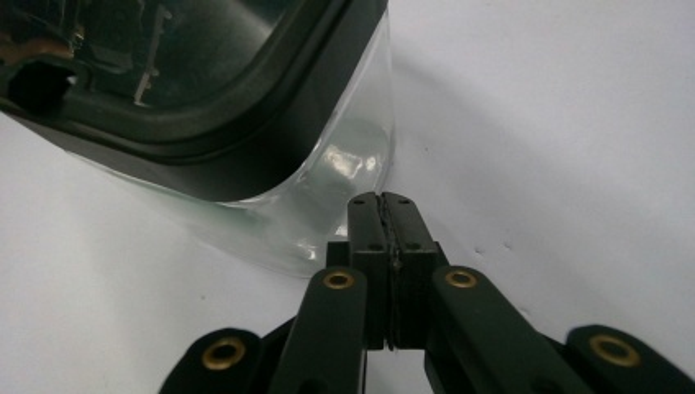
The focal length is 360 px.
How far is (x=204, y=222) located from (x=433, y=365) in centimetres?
10.2

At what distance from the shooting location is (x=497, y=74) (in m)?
0.15

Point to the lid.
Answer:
[189,91]

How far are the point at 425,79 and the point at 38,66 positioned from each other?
0.13m

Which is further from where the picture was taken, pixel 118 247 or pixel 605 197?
pixel 118 247

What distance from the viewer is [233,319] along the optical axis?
12.3cm

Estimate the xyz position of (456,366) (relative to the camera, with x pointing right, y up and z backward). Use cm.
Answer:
(2.0, -3.1, -6.4)

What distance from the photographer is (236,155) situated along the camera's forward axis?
54 mm

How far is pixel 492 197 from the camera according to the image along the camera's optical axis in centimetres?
12.8

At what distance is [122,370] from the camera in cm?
12.1

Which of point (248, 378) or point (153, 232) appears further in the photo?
point (153, 232)

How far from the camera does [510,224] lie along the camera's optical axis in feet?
0.40

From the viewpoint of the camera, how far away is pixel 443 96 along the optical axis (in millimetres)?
149

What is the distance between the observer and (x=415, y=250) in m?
0.07

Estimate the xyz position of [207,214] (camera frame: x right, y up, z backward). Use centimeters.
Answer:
(-5.4, -0.6, -13.9)

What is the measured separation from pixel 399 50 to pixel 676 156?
0.11m

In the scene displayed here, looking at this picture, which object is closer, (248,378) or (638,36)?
(248,378)

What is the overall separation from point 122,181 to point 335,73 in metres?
0.14
